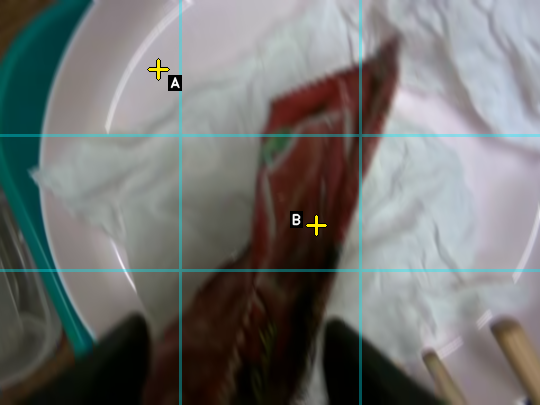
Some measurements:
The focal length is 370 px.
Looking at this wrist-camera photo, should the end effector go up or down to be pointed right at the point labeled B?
Up.
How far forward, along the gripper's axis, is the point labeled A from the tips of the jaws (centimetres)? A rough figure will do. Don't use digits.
Seven centimetres.
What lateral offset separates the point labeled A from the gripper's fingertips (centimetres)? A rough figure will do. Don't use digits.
Left three centimetres.
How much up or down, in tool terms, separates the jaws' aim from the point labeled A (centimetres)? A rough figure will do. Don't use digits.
Up six centimetres.
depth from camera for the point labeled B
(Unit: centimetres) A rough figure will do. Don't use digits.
Nine centimetres.
